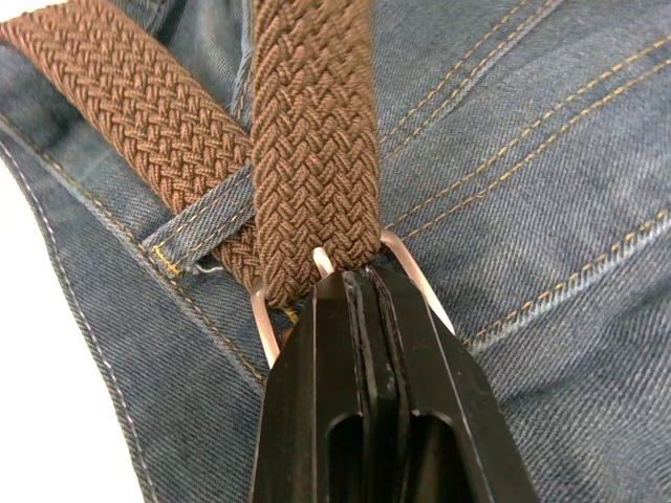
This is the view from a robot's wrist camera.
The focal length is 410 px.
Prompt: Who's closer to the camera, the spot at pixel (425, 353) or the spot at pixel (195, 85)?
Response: spot at pixel (425, 353)

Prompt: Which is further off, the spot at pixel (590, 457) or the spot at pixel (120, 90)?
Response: spot at pixel (120, 90)

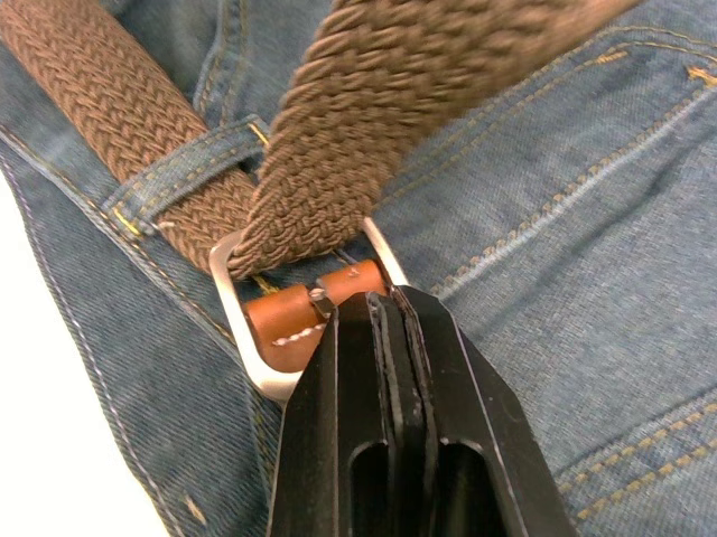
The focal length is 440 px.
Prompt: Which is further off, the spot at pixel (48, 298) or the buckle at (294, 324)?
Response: spot at pixel (48, 298)

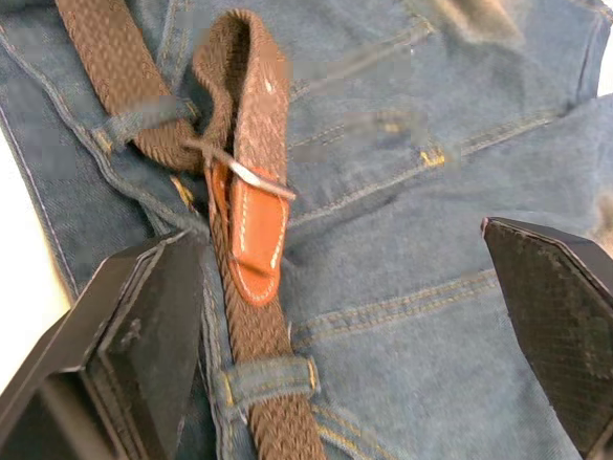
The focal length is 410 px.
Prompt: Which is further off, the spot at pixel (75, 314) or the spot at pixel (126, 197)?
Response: spot at pixel (126, 197)

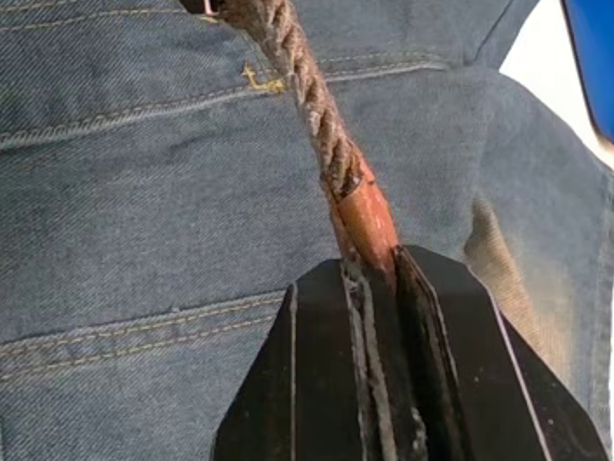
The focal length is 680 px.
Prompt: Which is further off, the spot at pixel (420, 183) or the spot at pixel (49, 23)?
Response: spot at pixel (420, 183)

